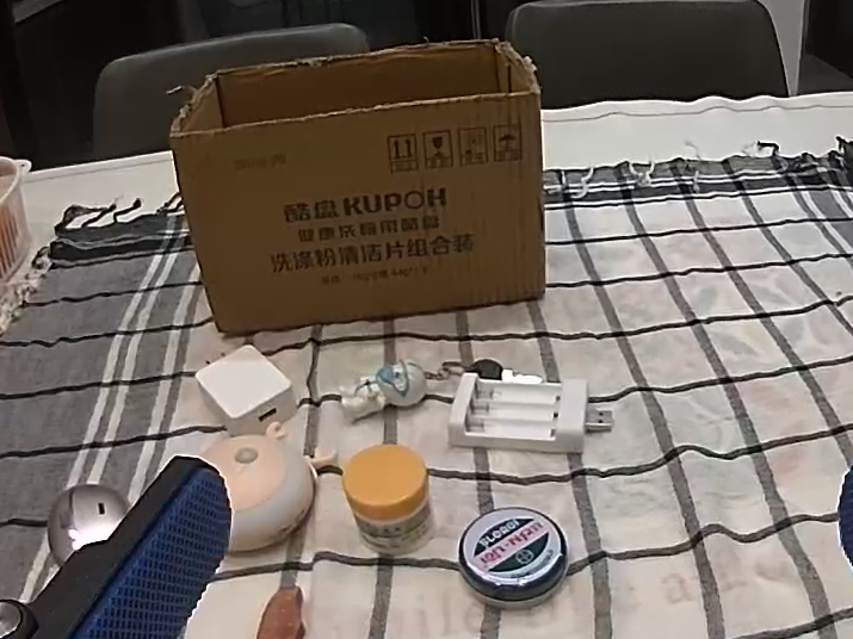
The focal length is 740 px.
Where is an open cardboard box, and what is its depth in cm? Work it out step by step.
Location: (366, 193)
Opposite edges: (185, 206), (542, 165)
Size in the image = √((542 - 185)² + (206 - 165)²) = 359 px
Real size ≈ 23.0 cm
Depth = focal length × real size / size in the image = 740 × 23.0 / 359 = 47.4 cm
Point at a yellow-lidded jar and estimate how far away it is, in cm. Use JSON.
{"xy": [385, 494], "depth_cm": 31.9}
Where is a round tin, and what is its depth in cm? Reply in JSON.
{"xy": [513, 556], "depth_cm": 31.0}
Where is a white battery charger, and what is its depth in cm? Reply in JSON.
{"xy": [523, 410], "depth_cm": 41.3}
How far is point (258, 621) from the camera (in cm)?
29.4
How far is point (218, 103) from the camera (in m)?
0.54
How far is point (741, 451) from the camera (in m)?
0.38
